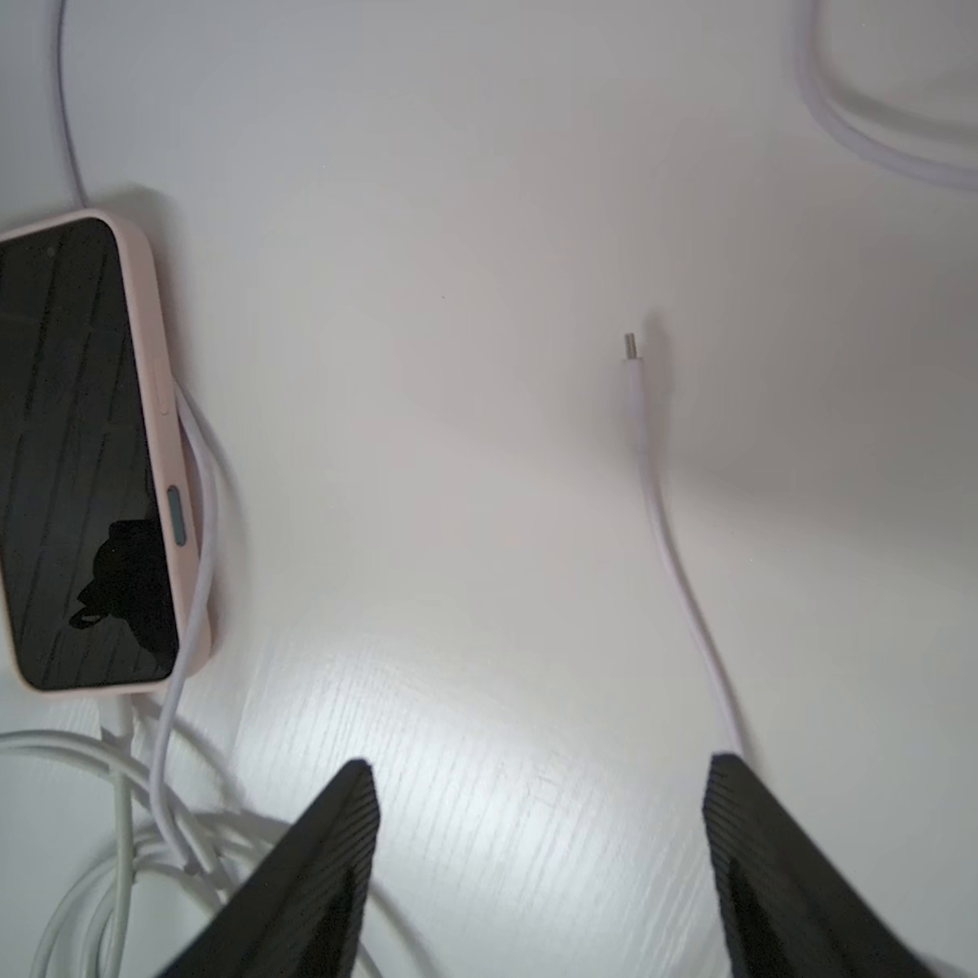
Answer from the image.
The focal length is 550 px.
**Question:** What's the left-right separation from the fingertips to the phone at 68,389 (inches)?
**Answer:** About 6.7 in to the left, I think.

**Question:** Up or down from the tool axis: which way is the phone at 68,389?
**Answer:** You'd move up.

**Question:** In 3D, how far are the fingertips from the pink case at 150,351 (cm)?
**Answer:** I estimate 19.3 cm.

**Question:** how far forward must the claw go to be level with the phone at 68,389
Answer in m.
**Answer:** It's 0.123 m.

